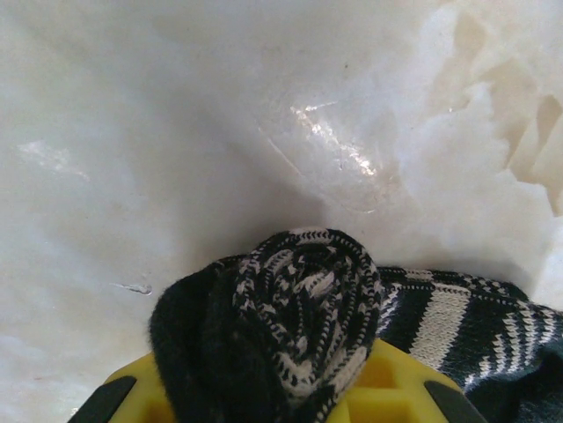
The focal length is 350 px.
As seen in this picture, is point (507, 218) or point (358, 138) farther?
point (507, 218)

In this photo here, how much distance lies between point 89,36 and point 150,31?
1.1 centimetres

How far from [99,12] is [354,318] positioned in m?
0.075

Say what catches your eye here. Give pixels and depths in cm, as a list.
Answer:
- black-and-white striped sock (299, 300): 7.3 cm

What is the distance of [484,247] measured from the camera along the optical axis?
0.116 metres

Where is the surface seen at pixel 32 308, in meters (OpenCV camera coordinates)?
(-0.064, 0.025, 0.090)

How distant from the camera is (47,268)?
0.279 ft

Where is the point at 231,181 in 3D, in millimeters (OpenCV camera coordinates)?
(-11, -8, 84)

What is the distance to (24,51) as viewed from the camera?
0.062 metres

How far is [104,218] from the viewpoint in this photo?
82 mm

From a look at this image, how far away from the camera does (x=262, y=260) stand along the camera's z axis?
7.6 cm

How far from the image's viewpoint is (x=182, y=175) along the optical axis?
81 mm

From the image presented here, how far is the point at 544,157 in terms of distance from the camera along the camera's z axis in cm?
10.1

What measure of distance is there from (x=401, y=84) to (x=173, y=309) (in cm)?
7.1

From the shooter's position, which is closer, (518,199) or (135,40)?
(135,40)

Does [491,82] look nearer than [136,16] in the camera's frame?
No

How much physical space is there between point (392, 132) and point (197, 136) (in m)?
0.048

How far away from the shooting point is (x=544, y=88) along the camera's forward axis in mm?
89
